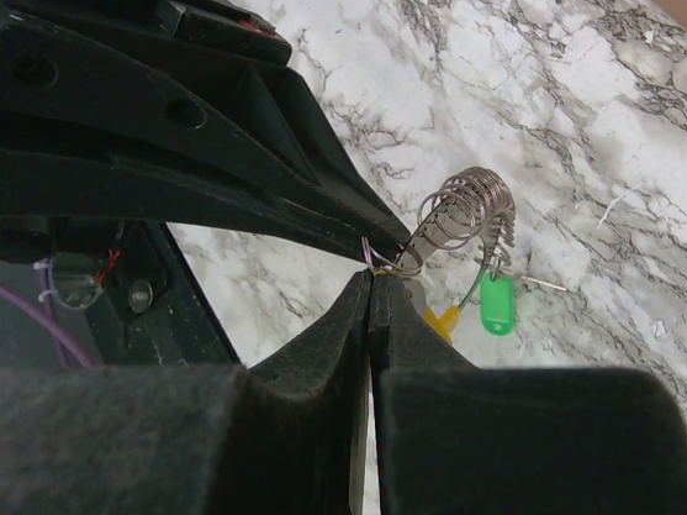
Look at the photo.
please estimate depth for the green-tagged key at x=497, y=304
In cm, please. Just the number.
32.2
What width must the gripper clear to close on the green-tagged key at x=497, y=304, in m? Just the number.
0.021
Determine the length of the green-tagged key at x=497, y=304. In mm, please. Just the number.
39
